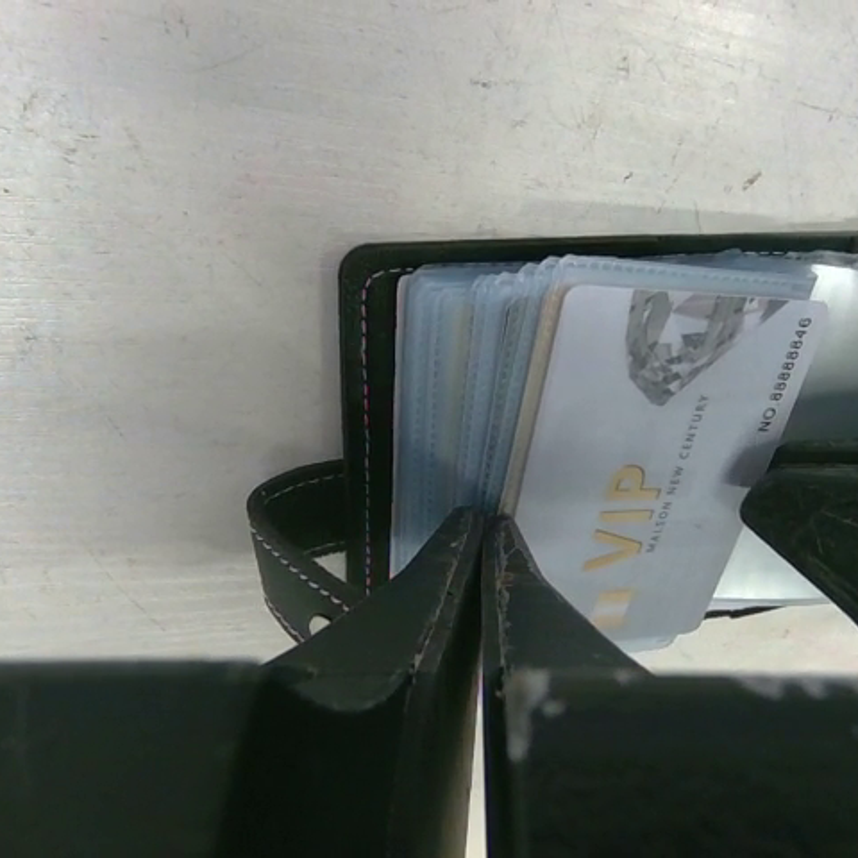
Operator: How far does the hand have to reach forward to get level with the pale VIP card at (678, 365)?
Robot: 2.1cm
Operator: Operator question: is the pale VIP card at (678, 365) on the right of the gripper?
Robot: yes
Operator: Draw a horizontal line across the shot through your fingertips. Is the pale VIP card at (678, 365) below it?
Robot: no
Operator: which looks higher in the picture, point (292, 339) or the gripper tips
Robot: point (292, 339)
